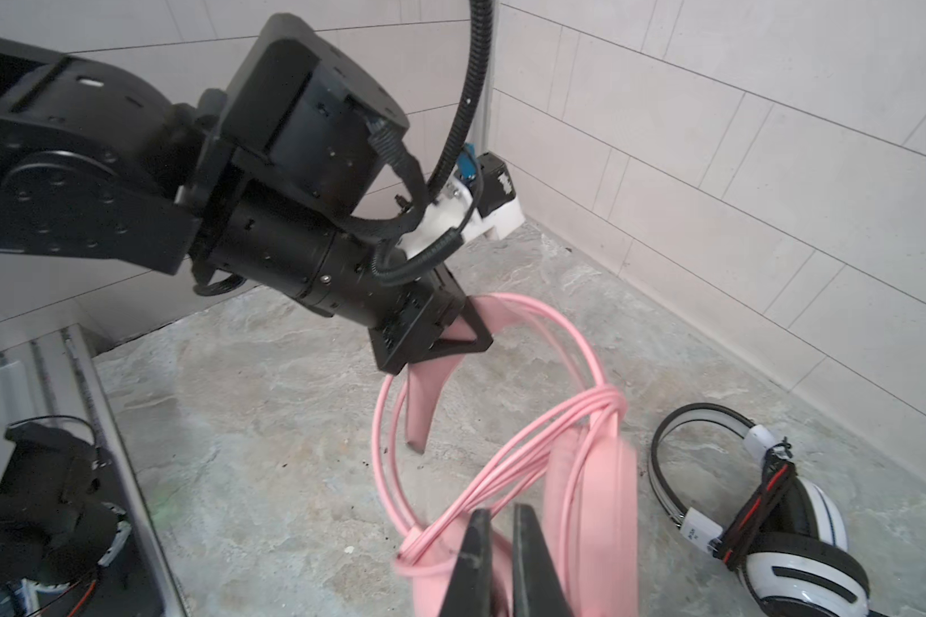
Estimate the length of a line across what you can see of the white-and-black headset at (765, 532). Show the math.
Physical size ~ 12.2 cm
Endpoints: (725, 564), (821, 490)
Apparent size = sqrt((821 - 725)**2 + (564 - 490)**2) = 121 px
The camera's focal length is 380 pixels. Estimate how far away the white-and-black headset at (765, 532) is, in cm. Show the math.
Depth = focal length * physical size / apparent size = 380 * 12.2 / 121 = 38.3 cm
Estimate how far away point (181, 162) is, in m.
0.18
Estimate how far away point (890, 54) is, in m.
0.40
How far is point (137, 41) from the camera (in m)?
0.44
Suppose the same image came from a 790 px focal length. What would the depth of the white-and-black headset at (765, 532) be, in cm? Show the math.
Depth = focal length * physical size / apparent size = 790 * 12.2 / 121 = 79.7 cm
